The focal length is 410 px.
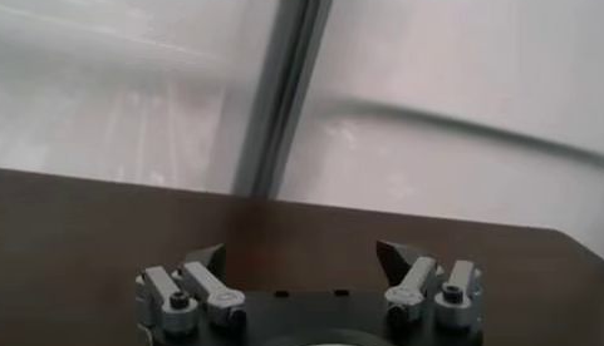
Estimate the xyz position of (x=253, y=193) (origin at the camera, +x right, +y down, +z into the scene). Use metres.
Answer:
(-0.103, 0.042, 0.865)

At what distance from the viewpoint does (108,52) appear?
0.658 meters

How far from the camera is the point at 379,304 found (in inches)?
6.70

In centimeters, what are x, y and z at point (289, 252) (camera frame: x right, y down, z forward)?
(-1.7, 10.3, 54.4)

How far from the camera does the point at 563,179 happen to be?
110.2cm

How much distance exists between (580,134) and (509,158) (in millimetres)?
203

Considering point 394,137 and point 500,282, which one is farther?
point 394,137

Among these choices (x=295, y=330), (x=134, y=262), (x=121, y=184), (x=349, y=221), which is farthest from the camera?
(x=349, y=221)

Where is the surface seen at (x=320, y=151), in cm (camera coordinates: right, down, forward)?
(3.9, -4.7, 88.3)

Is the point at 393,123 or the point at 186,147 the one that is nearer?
the point at 186,147

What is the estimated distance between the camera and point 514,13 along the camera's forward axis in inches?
33.32

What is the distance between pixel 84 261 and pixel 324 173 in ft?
1.847

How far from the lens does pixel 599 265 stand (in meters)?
0.780

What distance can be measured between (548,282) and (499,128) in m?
0.418

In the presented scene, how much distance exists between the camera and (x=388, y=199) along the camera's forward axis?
99.1 centimetres

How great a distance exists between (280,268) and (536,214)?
0.907 metres

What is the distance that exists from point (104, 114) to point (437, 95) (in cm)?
66.6

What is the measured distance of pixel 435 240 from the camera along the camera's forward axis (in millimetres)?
687

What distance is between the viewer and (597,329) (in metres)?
0.588

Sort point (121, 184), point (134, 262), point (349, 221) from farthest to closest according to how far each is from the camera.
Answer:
point (349, 221), point (121, 184), point (134, 262)

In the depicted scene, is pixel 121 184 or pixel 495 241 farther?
pixel 495 241

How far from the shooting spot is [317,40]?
0.760 m

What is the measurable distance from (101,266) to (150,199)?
0.472ft
